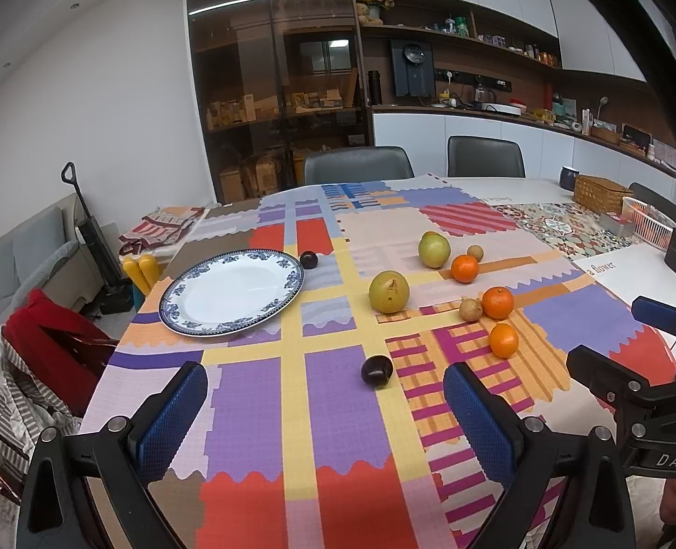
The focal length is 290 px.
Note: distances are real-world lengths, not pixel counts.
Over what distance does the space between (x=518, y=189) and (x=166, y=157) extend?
1.859 meters

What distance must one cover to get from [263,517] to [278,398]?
0.115 metres

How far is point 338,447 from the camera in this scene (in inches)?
7.82

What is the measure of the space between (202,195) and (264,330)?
1.639m

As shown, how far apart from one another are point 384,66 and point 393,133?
0.624 meters

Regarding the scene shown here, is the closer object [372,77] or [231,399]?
[231,399]

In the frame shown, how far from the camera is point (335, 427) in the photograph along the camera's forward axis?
21.5 cm

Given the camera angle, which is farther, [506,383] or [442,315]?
[442,315]

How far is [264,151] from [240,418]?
1462 millimetres

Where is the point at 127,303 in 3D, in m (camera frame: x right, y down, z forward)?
(-1.448, 0.193, 1.586)

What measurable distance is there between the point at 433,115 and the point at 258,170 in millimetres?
970

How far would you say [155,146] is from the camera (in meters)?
1.409

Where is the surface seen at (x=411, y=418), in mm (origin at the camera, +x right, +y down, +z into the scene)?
(63, 121, 215)

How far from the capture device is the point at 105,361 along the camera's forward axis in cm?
37.3

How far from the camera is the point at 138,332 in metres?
0.324

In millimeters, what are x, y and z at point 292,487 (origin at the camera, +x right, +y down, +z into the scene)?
(-32, 159, 169)

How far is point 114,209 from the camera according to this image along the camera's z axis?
1525 millimetres

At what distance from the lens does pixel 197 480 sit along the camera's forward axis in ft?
0.549

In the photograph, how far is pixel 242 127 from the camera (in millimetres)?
1308

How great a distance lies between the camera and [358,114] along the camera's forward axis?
1.327 m

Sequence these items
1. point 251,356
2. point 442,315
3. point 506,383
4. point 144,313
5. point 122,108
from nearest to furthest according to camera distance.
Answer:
point 506,383
point 251,356
point 442,315
point 144,313
point 122,108

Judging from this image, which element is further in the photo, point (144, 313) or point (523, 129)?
point (523, 129)

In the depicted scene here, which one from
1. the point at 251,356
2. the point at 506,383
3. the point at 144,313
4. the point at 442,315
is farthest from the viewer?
the point at 144,313
